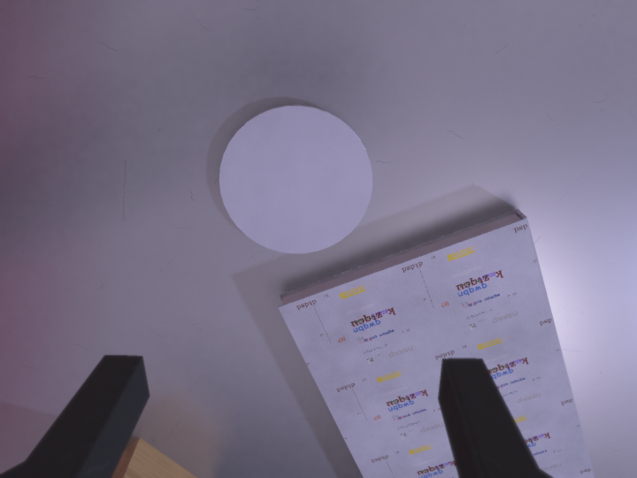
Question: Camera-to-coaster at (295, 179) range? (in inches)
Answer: 11.7 inches

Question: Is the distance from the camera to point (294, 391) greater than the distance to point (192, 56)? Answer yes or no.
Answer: Yes

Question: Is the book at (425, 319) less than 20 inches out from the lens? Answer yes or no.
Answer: Yes

